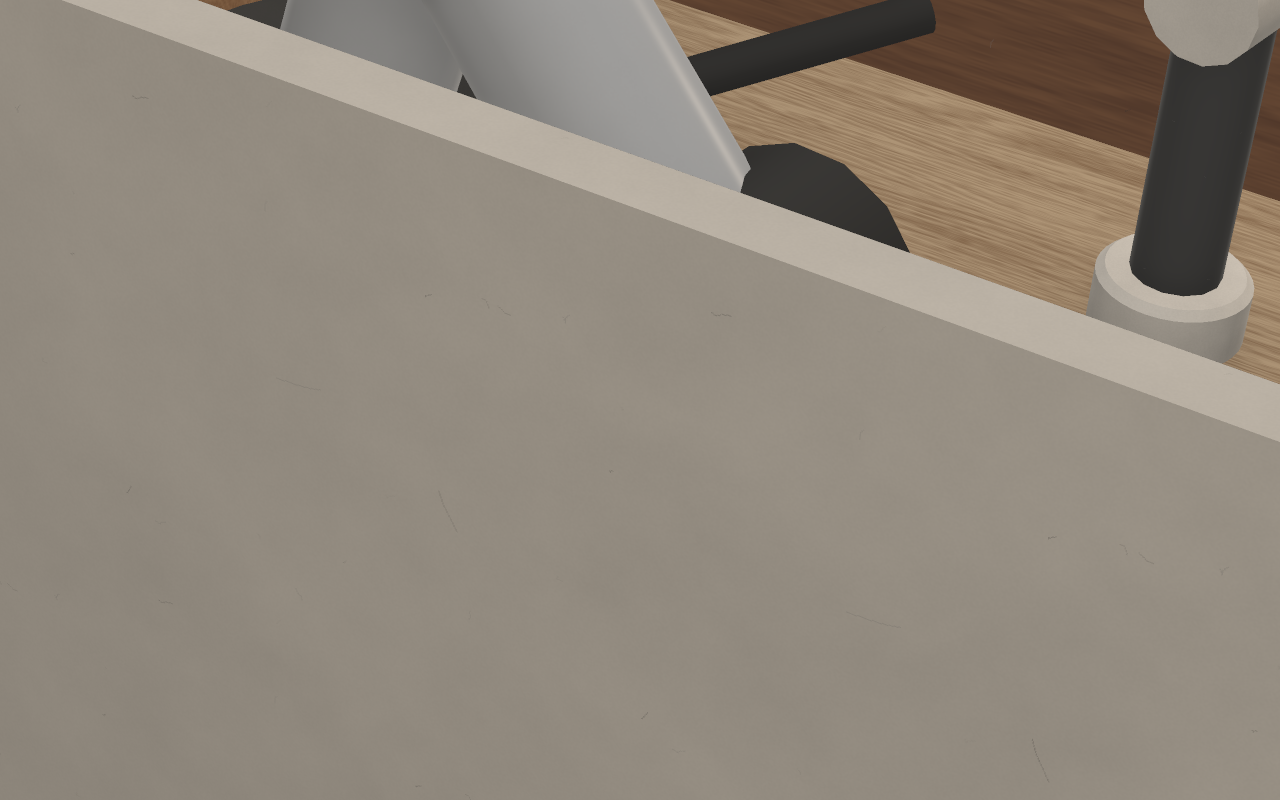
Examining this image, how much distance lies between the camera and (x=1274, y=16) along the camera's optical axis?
119.8cm

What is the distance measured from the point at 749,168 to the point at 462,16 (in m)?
0.092

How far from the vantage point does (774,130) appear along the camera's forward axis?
57.37 inches

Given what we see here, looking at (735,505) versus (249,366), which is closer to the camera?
(735,505)

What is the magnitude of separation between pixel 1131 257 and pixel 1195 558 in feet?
2.298

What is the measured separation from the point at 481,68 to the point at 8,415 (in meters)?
0.168

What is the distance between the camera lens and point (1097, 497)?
0.629 meters

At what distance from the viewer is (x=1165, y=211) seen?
1.273 metres

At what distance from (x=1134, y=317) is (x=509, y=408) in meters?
0.638

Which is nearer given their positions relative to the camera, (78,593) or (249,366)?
(249,366)

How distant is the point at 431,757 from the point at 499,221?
0.605ft

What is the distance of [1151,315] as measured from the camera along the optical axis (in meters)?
1.286

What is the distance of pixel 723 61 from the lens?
140.4 centimetres

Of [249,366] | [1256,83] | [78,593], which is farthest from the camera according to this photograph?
[1256,83]

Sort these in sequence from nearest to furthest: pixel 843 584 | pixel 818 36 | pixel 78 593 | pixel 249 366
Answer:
pixel 843 584, pixel 249 366, pixel 78 593, pixel 818 36

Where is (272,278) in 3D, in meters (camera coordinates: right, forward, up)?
(-0.094, 0.729, 0.031)

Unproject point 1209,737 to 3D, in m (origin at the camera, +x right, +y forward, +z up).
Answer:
(0.130, 0.647, -0.077)

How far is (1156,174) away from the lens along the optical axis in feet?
4.169

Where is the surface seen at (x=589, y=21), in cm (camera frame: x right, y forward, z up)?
(-1.4, 78.8, 10.5)

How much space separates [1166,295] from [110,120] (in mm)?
677

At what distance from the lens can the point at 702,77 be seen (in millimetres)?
1402

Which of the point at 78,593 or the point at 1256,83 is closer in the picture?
the point at 78,593

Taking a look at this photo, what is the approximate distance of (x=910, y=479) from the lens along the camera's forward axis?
25.74 inches
